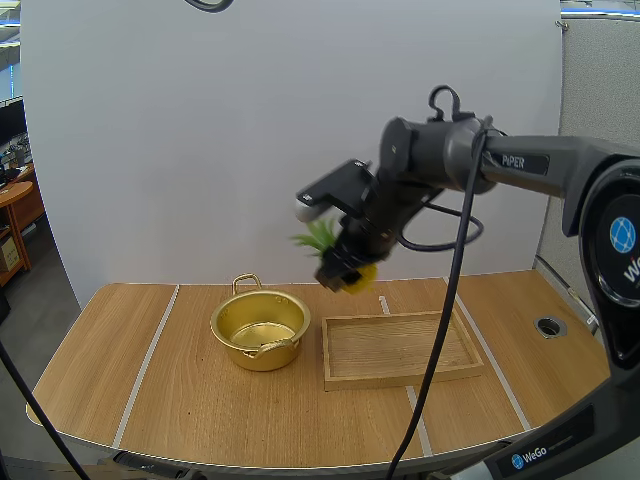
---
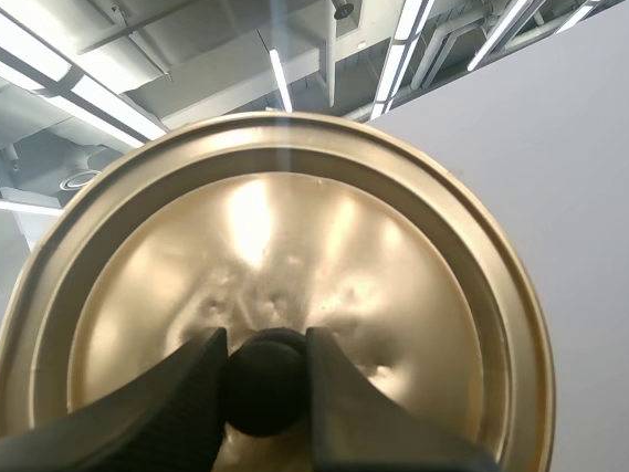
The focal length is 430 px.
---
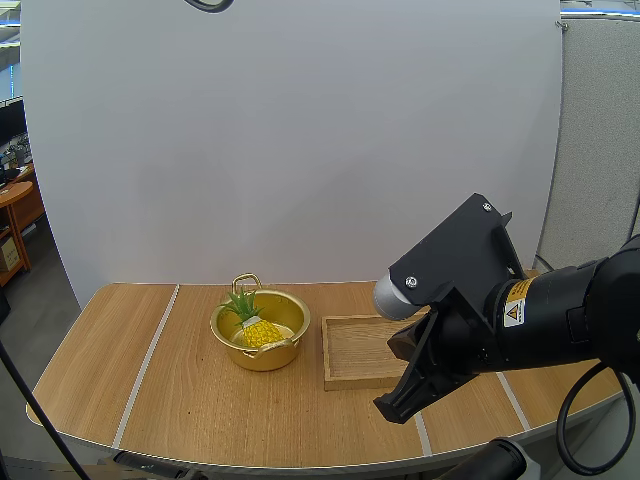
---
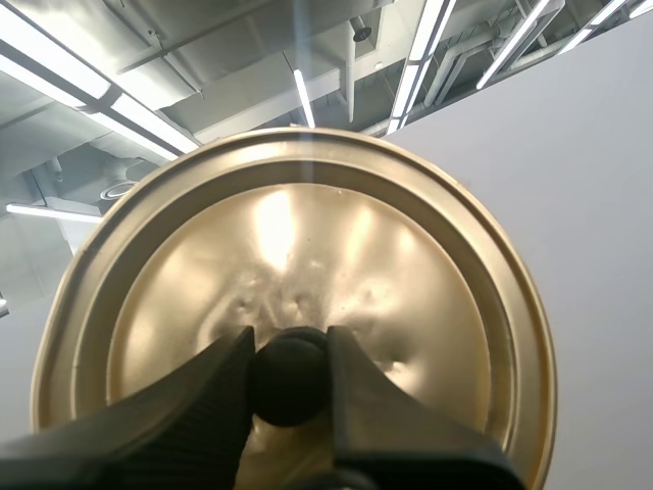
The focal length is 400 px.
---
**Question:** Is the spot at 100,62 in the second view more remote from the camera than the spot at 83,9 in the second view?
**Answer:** yes

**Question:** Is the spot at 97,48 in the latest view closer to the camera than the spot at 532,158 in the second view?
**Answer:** no

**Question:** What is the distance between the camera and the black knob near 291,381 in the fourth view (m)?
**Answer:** 0.118 m

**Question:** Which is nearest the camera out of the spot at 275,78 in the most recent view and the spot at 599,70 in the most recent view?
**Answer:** the spot at 599,70 in the most recent view

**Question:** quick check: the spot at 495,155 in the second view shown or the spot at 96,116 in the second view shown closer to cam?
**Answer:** the spot at 495,155 in the second view shown

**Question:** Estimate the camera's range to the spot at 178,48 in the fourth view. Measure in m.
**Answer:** 2.168 m

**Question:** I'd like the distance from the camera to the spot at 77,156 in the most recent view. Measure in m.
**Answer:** 3.010 m

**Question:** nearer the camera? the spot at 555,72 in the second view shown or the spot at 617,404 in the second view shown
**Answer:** the spot at 617,404 in the second view shown

